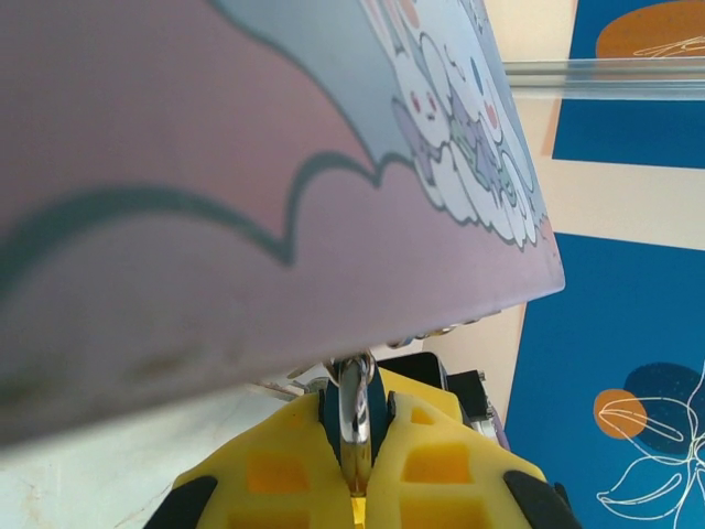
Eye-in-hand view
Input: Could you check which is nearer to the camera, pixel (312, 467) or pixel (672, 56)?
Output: pixel (312, 467)
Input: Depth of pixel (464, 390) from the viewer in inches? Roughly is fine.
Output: 8 in
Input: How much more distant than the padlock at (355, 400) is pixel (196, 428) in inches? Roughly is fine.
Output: 5 in
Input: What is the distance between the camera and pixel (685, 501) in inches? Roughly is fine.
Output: 20 in
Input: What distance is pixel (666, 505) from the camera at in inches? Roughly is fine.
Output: 20 in
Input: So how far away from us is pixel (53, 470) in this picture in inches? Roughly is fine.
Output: 5 in
